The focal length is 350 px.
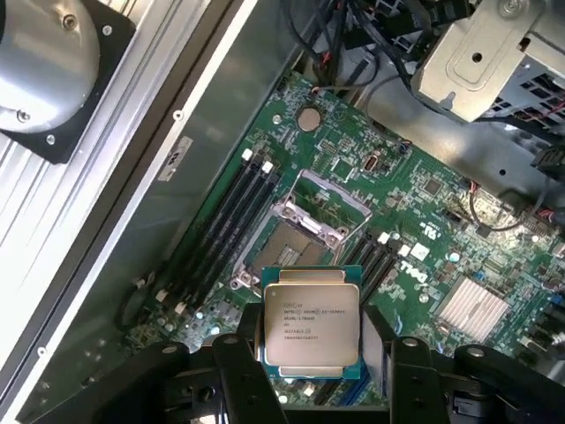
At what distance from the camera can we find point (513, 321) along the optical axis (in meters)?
0.301

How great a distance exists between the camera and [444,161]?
0.310 m

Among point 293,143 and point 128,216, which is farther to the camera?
point 293,143

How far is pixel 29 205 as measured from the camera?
0.355 m

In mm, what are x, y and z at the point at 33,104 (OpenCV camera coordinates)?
(-222, -99, 306)

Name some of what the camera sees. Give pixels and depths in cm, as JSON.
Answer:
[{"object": "cpu", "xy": [311, 326], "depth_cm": 13.9}, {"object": "green board", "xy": [424, 203], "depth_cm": 30.1}]

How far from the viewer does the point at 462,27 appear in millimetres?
212

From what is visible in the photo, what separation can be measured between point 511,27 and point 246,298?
0.279 metres

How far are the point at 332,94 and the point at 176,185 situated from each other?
15.9 cm

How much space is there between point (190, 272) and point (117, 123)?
16.4 centimetres

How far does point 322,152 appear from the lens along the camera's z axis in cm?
30.5

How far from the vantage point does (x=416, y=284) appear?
0.306 meters

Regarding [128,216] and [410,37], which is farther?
[410,37]

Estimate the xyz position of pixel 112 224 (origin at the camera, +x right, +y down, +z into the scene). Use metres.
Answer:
(-0.081, 0.004, 0.165)

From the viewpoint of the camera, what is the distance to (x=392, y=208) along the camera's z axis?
0.995 ft

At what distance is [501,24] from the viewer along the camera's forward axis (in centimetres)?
21.1

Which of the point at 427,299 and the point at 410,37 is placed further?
the point at 427,299

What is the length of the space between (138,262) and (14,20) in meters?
0.193
